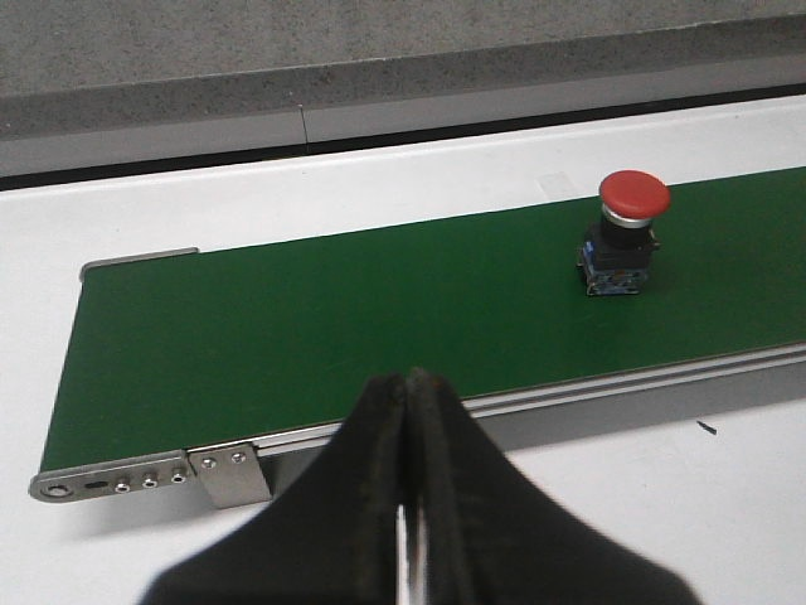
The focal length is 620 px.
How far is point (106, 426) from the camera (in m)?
0.334
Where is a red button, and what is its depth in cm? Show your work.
Pixel: (634, 194)
Edges: (600, 194), (669, 194)
Span in the image = 669 − 600 = 69 px
Physical span ≈ 3.6 cm
Depth = focal length × physical span / span in the image = 620 × 3.6 / 69 = 32.3 cm
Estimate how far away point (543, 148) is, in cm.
60.8
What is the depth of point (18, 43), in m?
0.568
